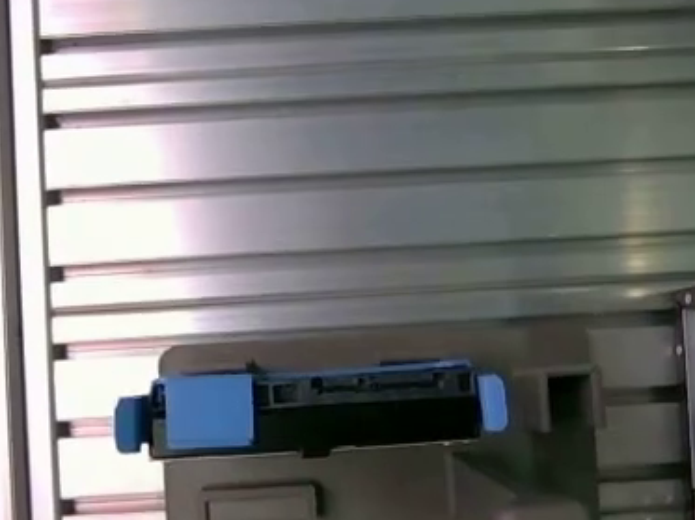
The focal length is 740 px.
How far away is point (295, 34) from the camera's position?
398 mm

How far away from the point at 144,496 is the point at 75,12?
0.836ft

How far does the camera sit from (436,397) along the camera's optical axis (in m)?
0.221

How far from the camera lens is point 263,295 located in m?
0.379

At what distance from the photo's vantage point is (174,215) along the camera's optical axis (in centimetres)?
38.2

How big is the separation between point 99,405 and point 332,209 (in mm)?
156

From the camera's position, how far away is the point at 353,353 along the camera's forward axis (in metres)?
0.372

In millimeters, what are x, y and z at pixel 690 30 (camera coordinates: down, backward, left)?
(-121, -409, -182)

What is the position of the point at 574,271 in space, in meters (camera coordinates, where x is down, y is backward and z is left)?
(0.006, -0.388, -0.118)

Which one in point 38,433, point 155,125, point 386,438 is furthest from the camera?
point 155,125

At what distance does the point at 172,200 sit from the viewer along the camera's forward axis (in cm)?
38.3

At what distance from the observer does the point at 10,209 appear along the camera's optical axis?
1.246 feet

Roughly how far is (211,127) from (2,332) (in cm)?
15.0

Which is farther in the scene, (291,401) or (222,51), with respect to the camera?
(222,51)

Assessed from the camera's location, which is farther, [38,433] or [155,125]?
[155,125]

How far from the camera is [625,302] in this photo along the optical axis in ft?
1.271

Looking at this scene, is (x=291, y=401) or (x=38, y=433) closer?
(x=291, y=401)

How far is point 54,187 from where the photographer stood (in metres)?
0.381

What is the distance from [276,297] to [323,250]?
0.112 ft

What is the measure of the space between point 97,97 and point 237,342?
14.7 cm

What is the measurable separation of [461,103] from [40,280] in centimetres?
23.7

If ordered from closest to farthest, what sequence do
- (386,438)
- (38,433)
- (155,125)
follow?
(386,438) < (38,433) < (155,125)

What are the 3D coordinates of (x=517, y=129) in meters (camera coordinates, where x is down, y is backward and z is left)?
(-0.068, -0.397, -0.088)
